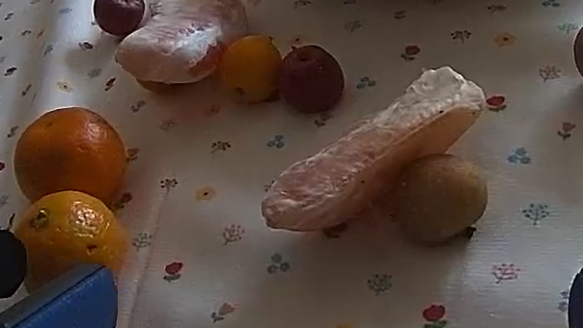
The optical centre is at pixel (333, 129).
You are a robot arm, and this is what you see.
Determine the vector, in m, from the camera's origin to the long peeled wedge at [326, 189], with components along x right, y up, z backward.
(-0.004, -0.026, -0.200)

